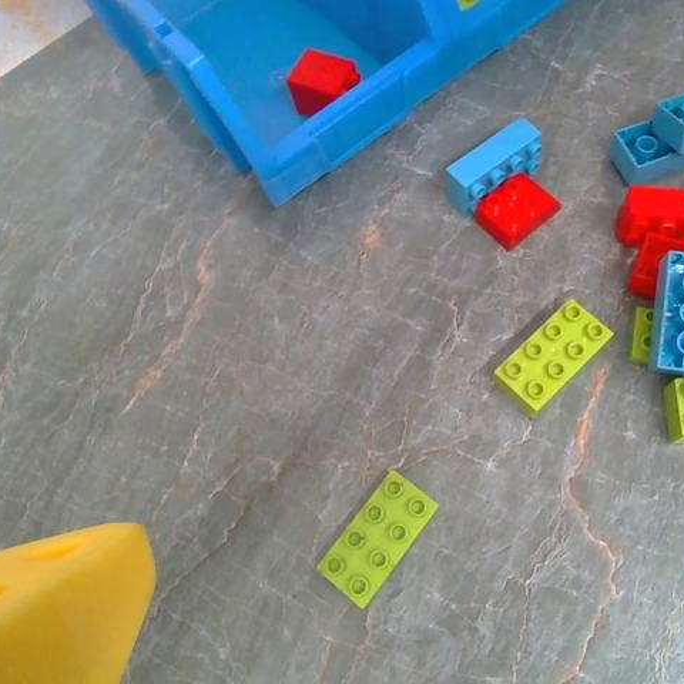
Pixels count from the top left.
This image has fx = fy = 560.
Query: What's the camera's distance to the flat yellow-green lego?
Result: 28.9 centimetres
Query: What is the length of the flat yellow-green lego at its widest or tallest, whichever is longer?
Result: 6.4 centimetres
Query: Quick one: is the flat yellow-green lego under 2.2 centimetres wide?
Result: No
